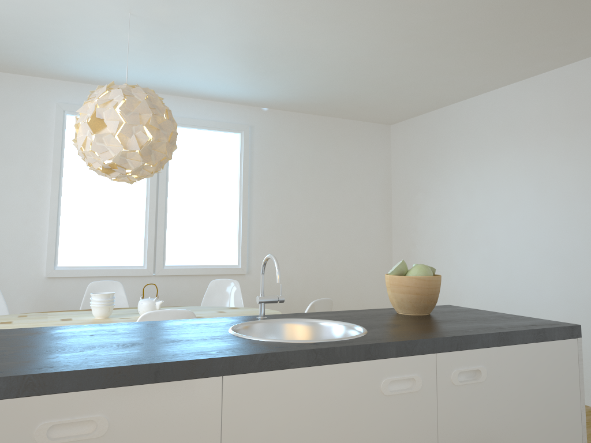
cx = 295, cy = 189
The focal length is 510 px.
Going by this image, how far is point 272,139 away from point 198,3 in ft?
8.32

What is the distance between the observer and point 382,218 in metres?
6.18

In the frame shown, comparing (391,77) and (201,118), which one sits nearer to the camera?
(391,77)

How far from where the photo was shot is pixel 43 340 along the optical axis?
50.9 inches

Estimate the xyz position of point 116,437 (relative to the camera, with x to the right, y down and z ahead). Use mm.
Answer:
(-355, 493, 1014)

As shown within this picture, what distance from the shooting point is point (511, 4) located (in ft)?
10.4

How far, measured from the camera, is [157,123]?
311 centimetres

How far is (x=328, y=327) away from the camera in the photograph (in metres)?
1.65

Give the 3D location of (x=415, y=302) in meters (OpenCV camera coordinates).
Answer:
(0.43, 0.40, 1.81)

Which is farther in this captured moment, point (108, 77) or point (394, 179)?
point (394, 179)

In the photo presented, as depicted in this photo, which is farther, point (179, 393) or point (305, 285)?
point (305, 285)

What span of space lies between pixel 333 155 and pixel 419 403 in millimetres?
4725

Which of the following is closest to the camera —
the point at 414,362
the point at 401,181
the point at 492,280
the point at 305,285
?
the point at 414,362

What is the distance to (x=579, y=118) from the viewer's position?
410 centimetres

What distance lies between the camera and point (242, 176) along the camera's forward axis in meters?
5.39

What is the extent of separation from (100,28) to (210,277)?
2628 millimetres

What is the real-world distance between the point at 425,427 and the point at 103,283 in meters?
3.36

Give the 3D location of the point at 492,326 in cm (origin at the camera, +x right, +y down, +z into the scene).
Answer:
(62, 43, 160)

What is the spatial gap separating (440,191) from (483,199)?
619 mm

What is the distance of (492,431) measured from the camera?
144cm

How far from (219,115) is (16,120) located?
6.20 ft

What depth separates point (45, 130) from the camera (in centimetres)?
464

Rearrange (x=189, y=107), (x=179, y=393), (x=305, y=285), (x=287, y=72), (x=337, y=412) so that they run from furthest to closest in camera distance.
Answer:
(x=305, y=285) > (x=189, y=107) > (x=287, y=72) > (x=337, y=412) > (x=179, y=393)
